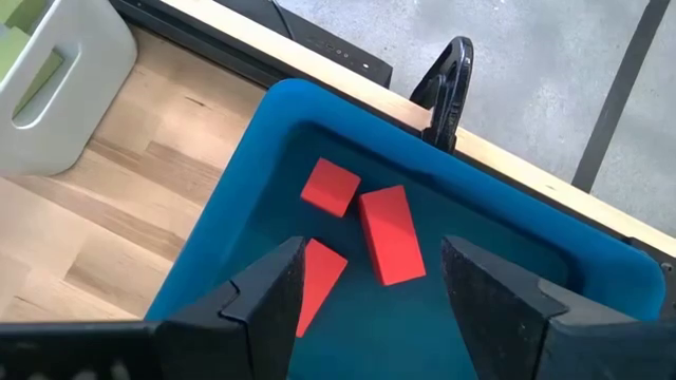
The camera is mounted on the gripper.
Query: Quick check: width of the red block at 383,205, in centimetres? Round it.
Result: Maybe 3 centimetres.
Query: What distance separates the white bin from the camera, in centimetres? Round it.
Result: 20 centimetres, roughly.
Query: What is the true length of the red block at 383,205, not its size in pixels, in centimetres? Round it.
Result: I'd put the red block at 383,205 at 6 centimetres.
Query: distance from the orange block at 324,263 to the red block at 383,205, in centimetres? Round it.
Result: That's roughly 6 centimetres.
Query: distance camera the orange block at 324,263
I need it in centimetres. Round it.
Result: Depth: 23 centimetres.
